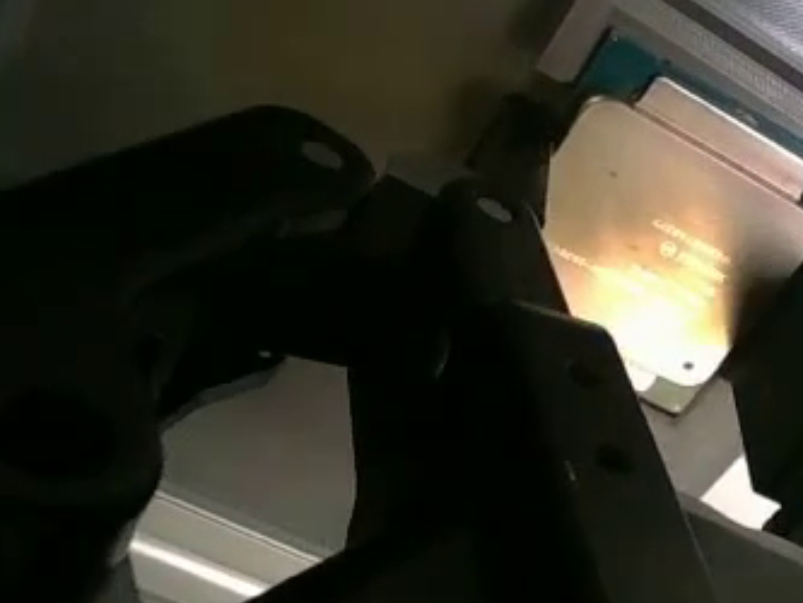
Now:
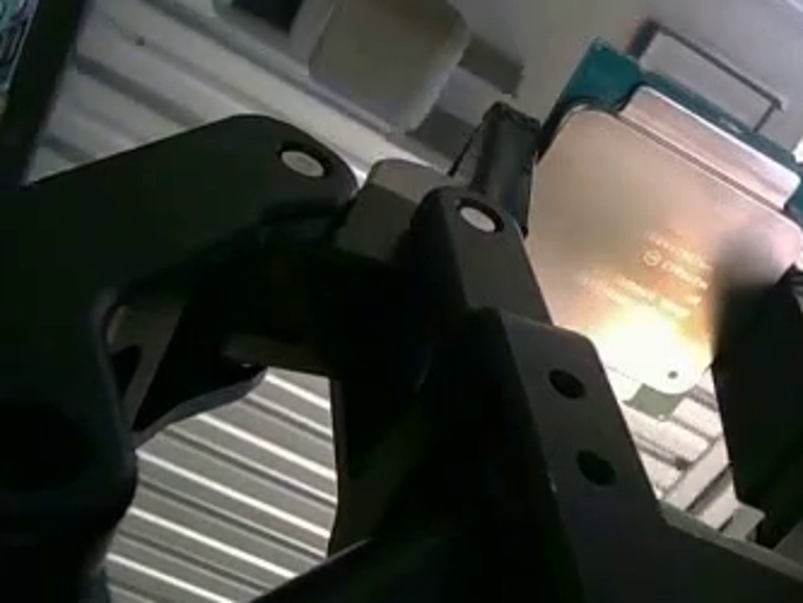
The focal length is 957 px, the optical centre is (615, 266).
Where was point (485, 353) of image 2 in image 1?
on the gripper
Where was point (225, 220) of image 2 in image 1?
on the gripper
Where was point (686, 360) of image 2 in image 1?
moved
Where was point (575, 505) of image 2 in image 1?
on the gripper
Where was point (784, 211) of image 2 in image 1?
moved
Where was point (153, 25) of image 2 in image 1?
out of view
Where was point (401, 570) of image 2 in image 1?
on the gripper
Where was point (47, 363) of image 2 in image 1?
on the gripper
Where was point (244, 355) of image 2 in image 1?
on the gripper
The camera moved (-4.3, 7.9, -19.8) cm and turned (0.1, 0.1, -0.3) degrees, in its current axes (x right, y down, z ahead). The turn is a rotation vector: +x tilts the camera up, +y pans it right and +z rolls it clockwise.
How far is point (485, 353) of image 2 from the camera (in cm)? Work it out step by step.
Same point in image 1: it moves with the camera, so can't triangulate
Depth ~ 8.6 cm
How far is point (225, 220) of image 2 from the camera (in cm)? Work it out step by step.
Same point in image 1: it moves with the camera, so can't triangulate
Depth ~ 9.1 cm
